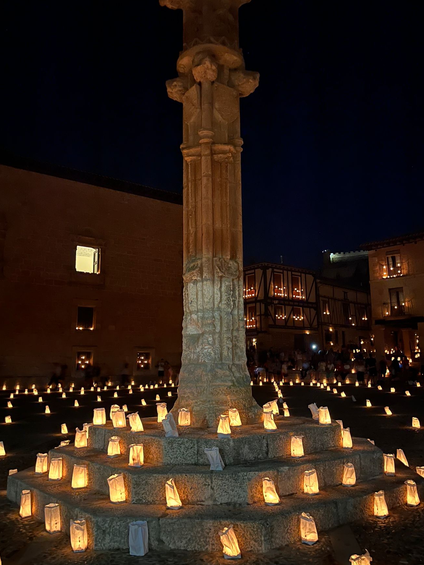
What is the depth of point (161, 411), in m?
5.914
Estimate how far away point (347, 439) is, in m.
5.305
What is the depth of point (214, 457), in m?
4.352
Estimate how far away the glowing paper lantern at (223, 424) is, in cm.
488.7
